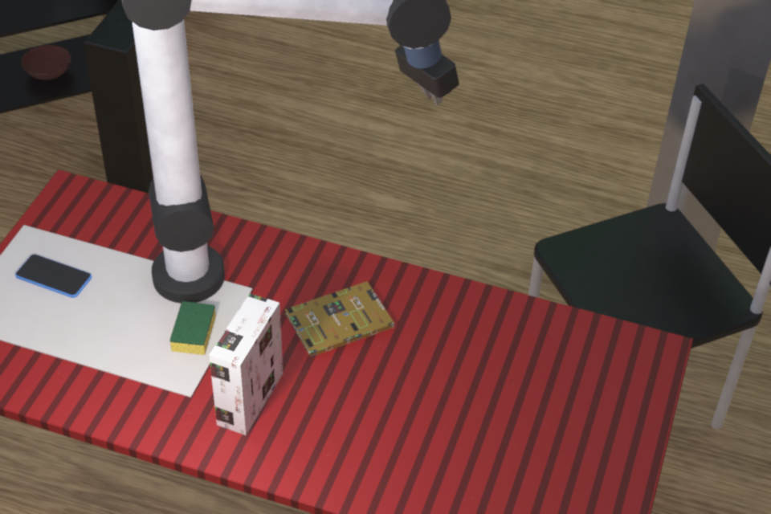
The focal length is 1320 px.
The phone near (53, 275) and the book near (339, 319) sit about 0.58 metres from each other.
From the viewpoint of this photo, the sponge near (193, 328) is 2.52 metres away.
From where the picture was taken, the book near (339, 319) is about 2.57 metres away.
Of the box near (246, 363) and the phone near (53, 275), the more remote from the camera is the phone.
The actual distance between the box near (246, 363) and the spot at (370, 34) is close to 2.58 metres.
In the real scene, the spot at (431, 496) and the sponge near (193, 328) are separated by 0.57 metres, point to point.
Looking at the spot at (431, 496) and the spot at (370, 34), the one further back is the spot at (370, 34).
